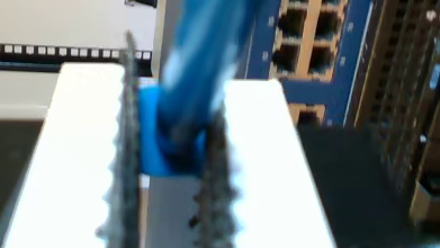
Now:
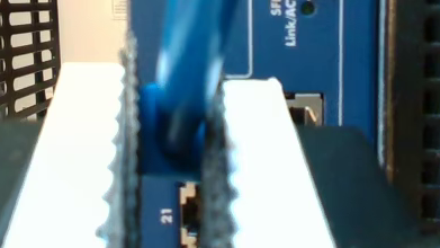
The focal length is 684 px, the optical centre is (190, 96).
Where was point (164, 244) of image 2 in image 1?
out of view
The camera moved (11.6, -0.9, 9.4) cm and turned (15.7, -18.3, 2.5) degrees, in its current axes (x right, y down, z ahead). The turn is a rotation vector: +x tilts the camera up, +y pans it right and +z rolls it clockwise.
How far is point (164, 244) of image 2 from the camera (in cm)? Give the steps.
In image 1: out of view, so can't triangulate
Depth by eye ~ 13.9 cm
